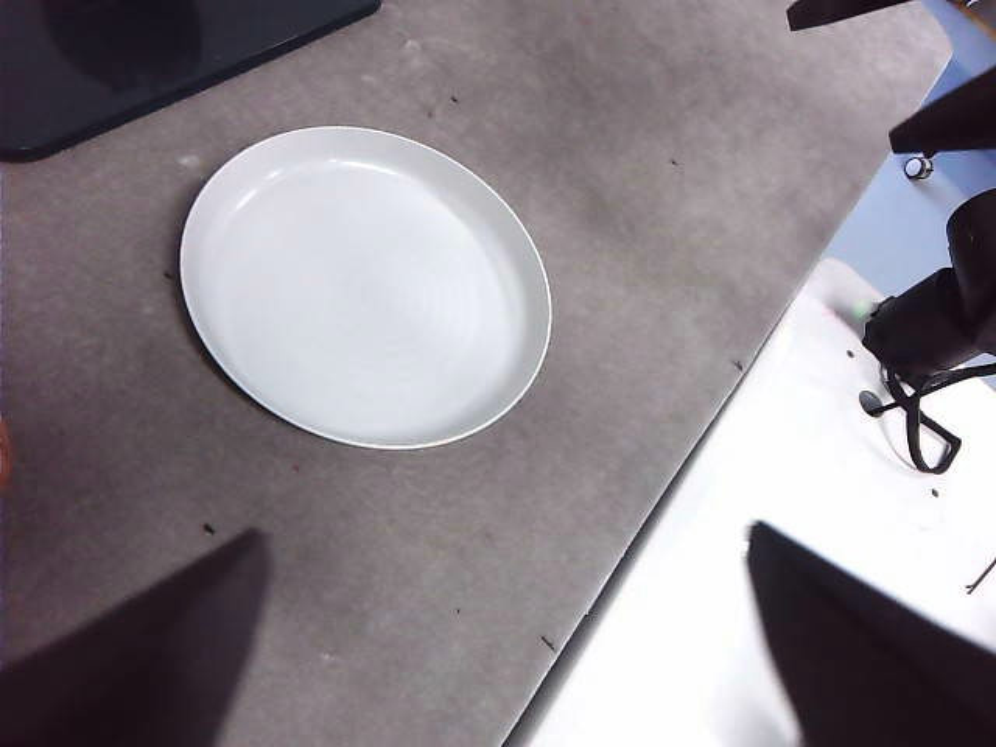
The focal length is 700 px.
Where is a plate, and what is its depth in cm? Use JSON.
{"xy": [368, 291], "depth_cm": 36.9}
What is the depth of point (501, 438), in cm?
36.8
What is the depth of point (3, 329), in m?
0.297
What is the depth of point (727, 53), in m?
0.605
